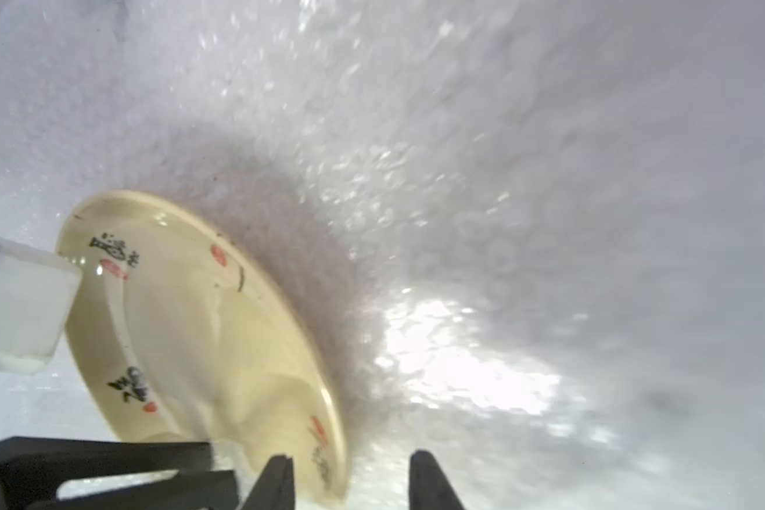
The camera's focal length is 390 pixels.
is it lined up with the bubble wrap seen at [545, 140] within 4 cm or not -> no
